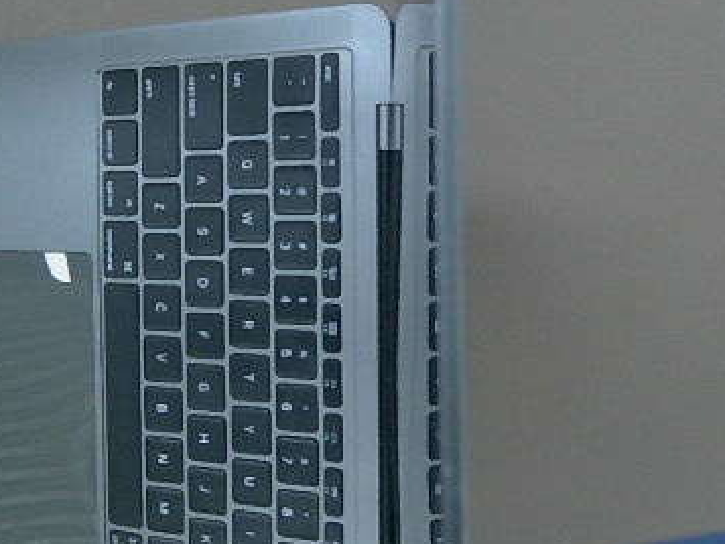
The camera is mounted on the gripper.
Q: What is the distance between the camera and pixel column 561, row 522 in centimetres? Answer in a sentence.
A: Measured from the camera, pixel column 561, row 522 is 48.3 centimetres away.
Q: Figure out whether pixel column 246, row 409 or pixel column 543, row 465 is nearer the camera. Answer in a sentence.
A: When pixel column 543, row 465 and pixel column 246, row 409 are compared by distance to the camera, the closer is pixel column 246, row 409.
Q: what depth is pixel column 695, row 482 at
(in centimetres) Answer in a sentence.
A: Relative to the camera, pixel column 695, row 482 sits at a depth of 48.9 centimetres.
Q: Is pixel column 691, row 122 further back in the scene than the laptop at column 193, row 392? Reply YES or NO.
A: YES
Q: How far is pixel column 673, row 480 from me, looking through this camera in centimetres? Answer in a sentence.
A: Pixel column 673, row 480 appears at a camera distance of 48.8 centimetres.
